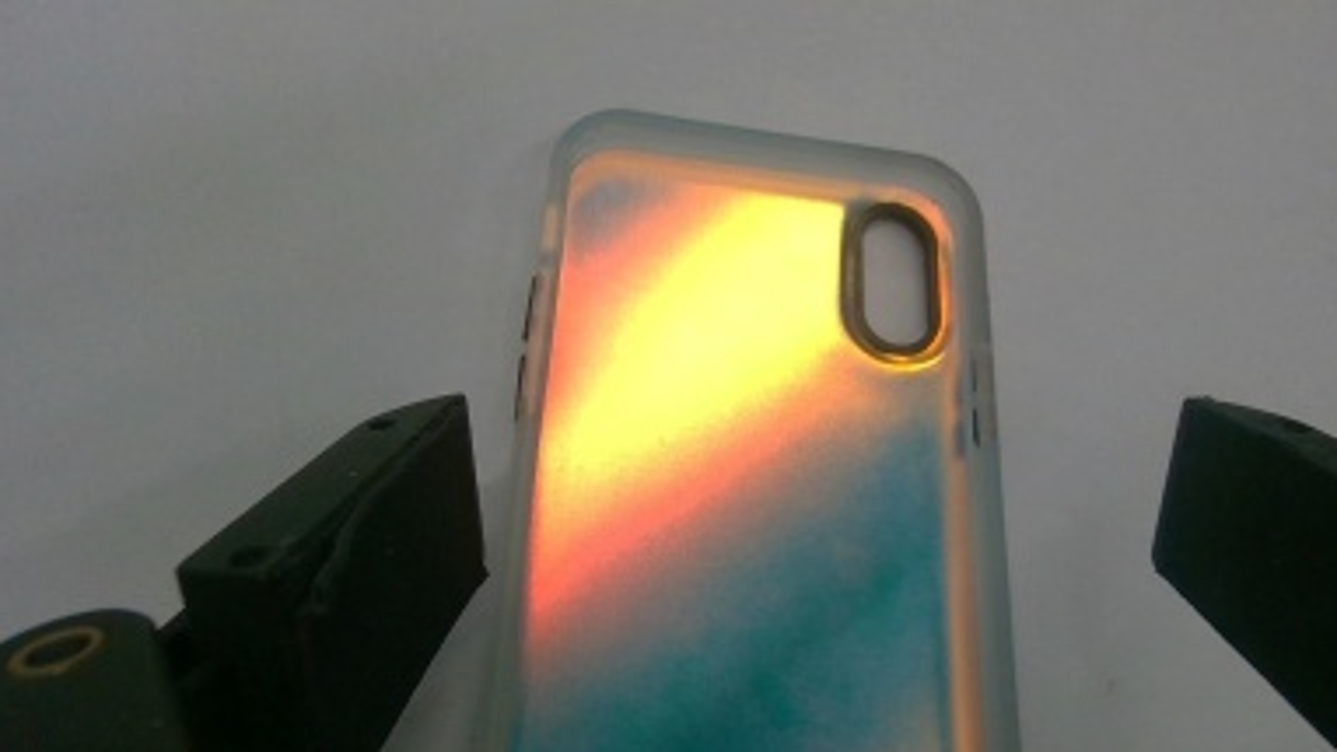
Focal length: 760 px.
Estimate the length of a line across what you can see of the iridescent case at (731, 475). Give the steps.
Real size: about 8.0 cm
Edge pixels: (516, 475), (995, 475)
Size in pixels = 995 - 516 = 479 px
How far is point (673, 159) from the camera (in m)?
0.138
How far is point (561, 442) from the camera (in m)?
0.119
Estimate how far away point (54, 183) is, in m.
0.114
